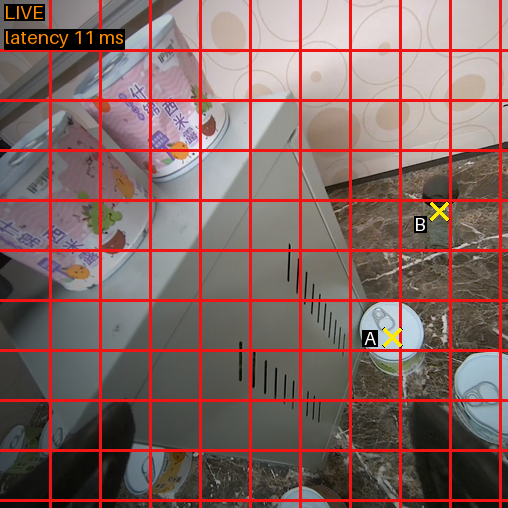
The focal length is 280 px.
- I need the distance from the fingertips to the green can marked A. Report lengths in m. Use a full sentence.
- The green can marked A sits 0.307 metres from the gripper's fingertips.
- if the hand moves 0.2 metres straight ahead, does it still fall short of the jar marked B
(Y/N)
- Y
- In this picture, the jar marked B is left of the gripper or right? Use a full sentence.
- Relative to the end effector, the jar marked B falls on the right.
